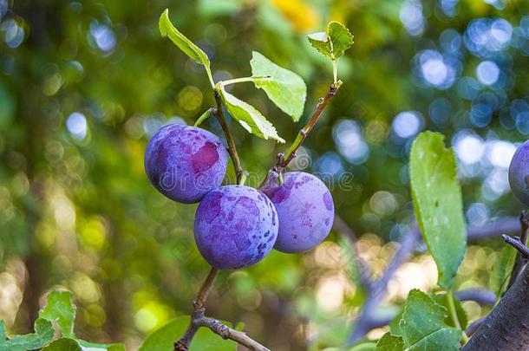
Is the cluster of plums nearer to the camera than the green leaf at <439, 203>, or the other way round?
cluster of plums
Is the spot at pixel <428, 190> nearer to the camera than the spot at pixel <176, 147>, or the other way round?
spot at pixel <176, 147>
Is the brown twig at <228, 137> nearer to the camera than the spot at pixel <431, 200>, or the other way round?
brown twig at <228, 137>
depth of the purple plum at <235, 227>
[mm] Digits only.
322
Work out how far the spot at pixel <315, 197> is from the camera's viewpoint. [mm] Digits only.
345
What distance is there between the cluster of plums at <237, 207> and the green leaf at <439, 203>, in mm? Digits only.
114
